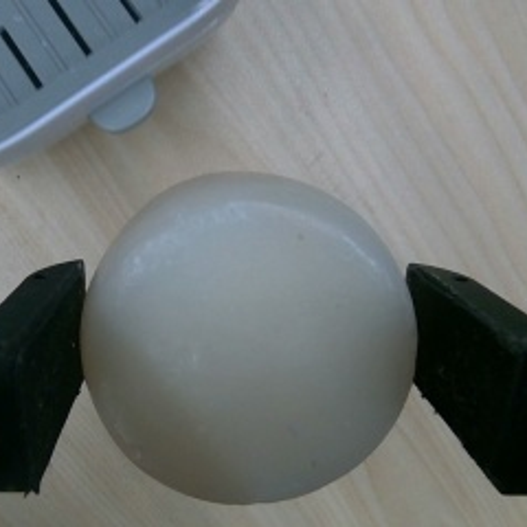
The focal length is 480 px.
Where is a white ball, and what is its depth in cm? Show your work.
Pixel: (251, 332)
Edges: (82, 338), (416, 338)
Span in the image = 416 − 82 = 334 px
Actual span ≈ 5.7 cm
Depth = focal length × actual span ÷ span in the image = 480 × 5.7 ÷ 334 = 8.2 cm
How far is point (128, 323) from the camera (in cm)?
7.7
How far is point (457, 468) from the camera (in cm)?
21.3
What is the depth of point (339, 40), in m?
0.179
